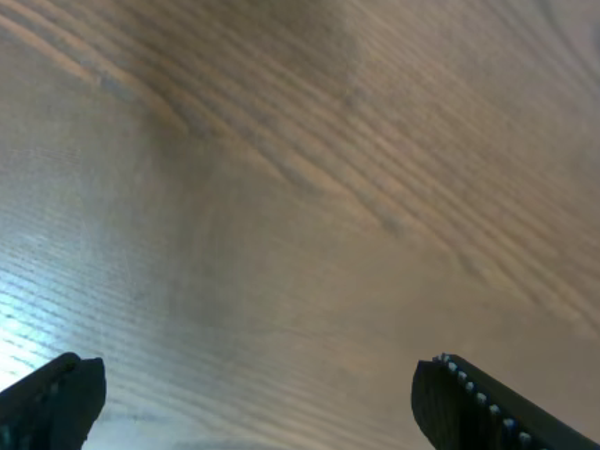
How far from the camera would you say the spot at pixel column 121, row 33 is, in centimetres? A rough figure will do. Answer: It's roughly 26 cm from the lens.
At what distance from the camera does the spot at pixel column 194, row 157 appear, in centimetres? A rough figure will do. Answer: Maybe 29 cm.
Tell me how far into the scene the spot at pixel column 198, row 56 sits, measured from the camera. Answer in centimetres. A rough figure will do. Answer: It's roughly 28 cm from the lens.
